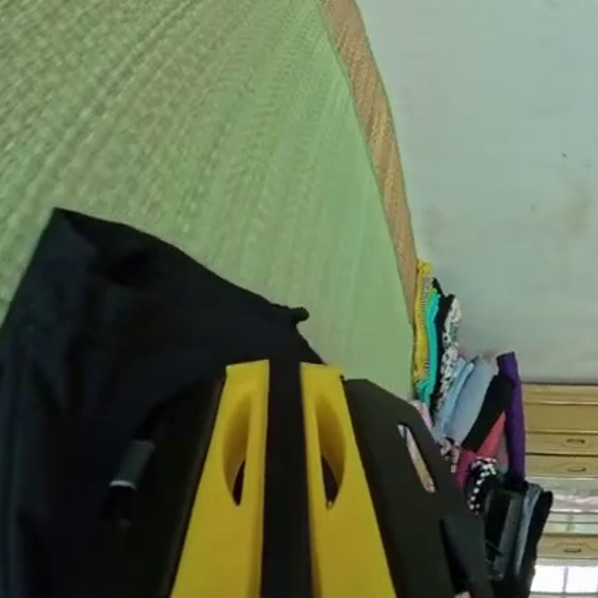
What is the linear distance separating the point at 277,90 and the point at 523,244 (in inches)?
42.25

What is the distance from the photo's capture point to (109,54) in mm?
173

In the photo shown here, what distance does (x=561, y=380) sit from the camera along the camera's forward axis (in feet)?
5.80

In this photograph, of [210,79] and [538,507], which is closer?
[210,79]

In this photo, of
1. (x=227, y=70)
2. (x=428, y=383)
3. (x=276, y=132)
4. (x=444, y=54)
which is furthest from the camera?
(x=428, y=383)

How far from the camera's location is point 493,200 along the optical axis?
1064mm

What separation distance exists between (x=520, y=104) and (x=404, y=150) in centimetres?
31.2

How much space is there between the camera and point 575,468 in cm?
152.0

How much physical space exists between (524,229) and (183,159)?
1160 mm

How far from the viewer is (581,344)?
1.49 metres

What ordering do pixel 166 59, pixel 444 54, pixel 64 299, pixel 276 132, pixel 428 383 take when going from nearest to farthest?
1. pixel 64 299
2. pixel 166 59
3. pixel 276 132
4. pixel 444 54
5. pixel 428 383

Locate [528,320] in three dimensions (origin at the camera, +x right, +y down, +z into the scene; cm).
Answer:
(91.2, 5.2, 146.0)

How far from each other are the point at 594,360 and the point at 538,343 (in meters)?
0.34

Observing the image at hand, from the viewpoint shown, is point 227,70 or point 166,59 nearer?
point 166,59

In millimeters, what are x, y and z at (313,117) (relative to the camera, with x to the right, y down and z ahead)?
(17, -211, 451)

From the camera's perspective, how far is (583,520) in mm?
1401

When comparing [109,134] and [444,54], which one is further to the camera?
[444,54]

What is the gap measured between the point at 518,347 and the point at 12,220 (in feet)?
6.09

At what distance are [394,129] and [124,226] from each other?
91.8 cm

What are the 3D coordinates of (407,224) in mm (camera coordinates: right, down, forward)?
(297, -210, 1094)

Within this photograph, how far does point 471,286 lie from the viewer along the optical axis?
1.38 metres

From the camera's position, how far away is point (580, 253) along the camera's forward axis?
3.667ft

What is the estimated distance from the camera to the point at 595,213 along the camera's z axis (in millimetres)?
983
